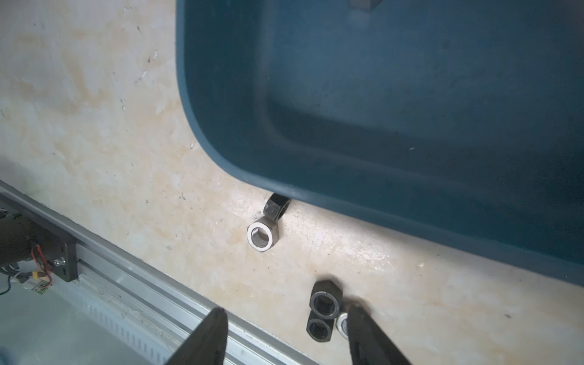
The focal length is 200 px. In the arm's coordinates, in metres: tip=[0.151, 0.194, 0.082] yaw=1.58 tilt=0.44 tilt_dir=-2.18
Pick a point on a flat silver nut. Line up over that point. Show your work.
Flat silver nut: at (262, 234)
Spot straight below the gripper: (323, 242)
Offset right in the image ≈ -0.053 m
Offset up in the image ≈ -0.001 m
Image right, in the arm's axes = (cos(yaw), sin(yaw)) = (cos(1.58), sin(1.58)) = (-0.009, 1.000)
Image up, in the arm's axes = (-sin(yaw), cos(yaw)) = (-1.000, -0.009)
Move = offset right × image right + offset up × image up = -0.053 × (-0.009, 1.000) + (-0.001) × (-1.000, -0.009) = (0.001, -0.053) m
New position = tip + move = (0.151, 0.194) + (0.001, -0.053) = (0.152, 0.141) m
Distance to move = √(0.001² + (-0.053)²) = 0.053 m
Already lined up (within 0.02 m)? 0.053 ≥ 0.02, so no
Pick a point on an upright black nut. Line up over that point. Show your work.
Upright black nut: at (277, 206)
Spot straight below the gripper: (323, 242)
Offset right in the image ≈ -0.032 m
Offset up in the image ≈ 0.029 m
Image right, in the arm's axes = (cos(yaw), sin(yaw)) = (cos(1.58), sin(1.58)) = (-0.009, 1.000)
Image up, in the arm's axes = (-sin(yaw), cos(yaw)) = (-1.000, -0.009)
Move = offset right × image right + offset up × image up = -0.032 × (-0.009, 1.000) + 0.029 × (-1.000, -0.009) = (-0.029, -0.032) m
New position = tip + move = (0.151, 0.194) + (-0.029, -0.032) = (0.122, 0.162) m
Distance to move = √((-0.029)² + (-0.032)²) = 0.043 m
Already lined up (within 0.02 m)? 0.043 ≥ 0.02, so no
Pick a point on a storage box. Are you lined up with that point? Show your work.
Storage box: at (221, 94)
Spot straight below the gripper: (323, 242)
Offset right in the image ≈ -0.054 m
Offset up in the image ≈ 0.097 m
Image right, in the arm's axes = (cos(yaw), sin(yaw)) = (cos(1.58), sin(1.58)) = (-0.009, 1.000)
Image up, in the arm's axes = (-sin(yaw), cos(yaw)) = (-1.000, -0.009)
Move = offset right × image right + offset up × image up = -0.054 × (-0.009, 1.000) + 0.097 × (-1.000, -0.009) = (-0.097, -0.055) m
New position = tip + move = (0.151, 0.194) + (-0.097, -0.055) = (0.054, 0.139) m
Distance to move = √((-0.097)² + (-0.055)²) = 0.112 m
Lined up (within 0.02 m)? 0.112 ≥ 0.02, so no
